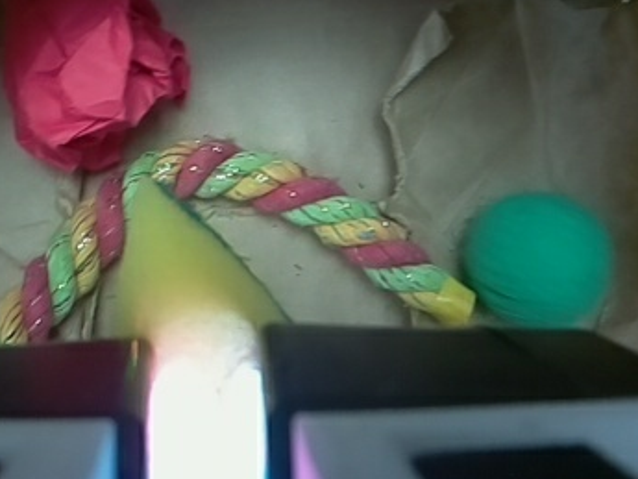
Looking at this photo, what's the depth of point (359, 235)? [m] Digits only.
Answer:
0.20
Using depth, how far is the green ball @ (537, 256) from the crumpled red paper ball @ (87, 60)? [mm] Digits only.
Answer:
134
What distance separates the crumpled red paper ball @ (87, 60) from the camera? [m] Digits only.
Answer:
0.13
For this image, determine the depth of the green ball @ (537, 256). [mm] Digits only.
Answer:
187
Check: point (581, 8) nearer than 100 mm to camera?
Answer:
No.
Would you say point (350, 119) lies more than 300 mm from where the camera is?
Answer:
No.
